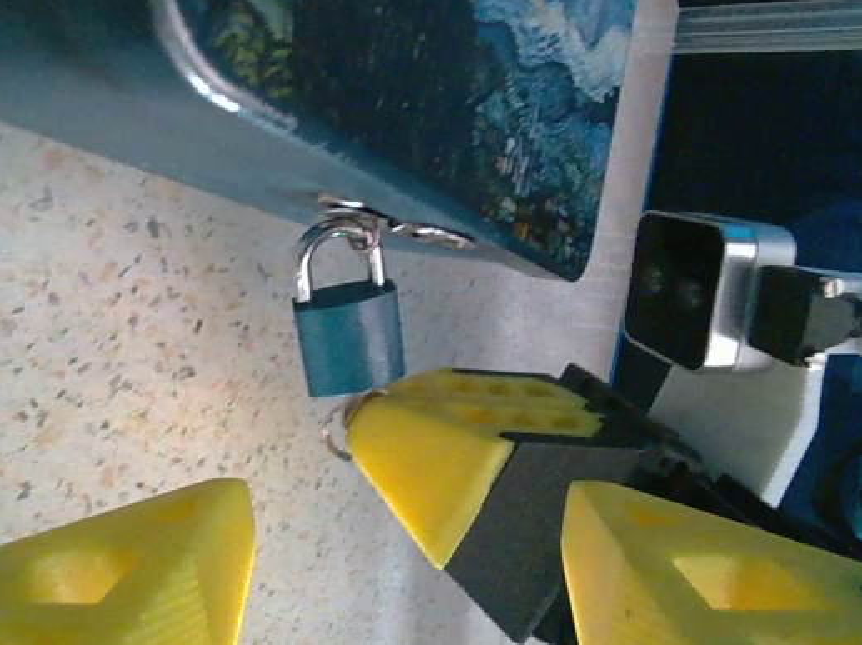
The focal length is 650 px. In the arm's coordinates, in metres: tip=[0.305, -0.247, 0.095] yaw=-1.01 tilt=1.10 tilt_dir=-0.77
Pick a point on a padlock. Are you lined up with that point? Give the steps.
Padlock: pixel (349, 339)
Where the gripper would land if lowered straight down: (46, 394)
Error right in the image ≈ 0.043 m
Error up in the image ≈ 0.006 m
Image right, in the arm's axes = (cos(yaw), sin(yaw)) = (cos(-1.01), sin(-1.01)) = (0.532, -0.847)
Image up, in the arm's axes = (-sin(yaw), cos(yaw)) = (0.847, 0.532)
Move = error right * image right + error up * image up = 0.043 * (0.532, -0.847) + 0.006 * (0.847, 0.532) = (0.028, -0.033) m
Target = tip + move = (0.305, -0.247) + (0.028, -0.033) = (0.333, -0.280) m
Length of the move = sqrt(0.028^2 + (-0.033)^2) = 0.043 m
Lined up (within 0.02 m)? 0.043 >= 0.02, so no
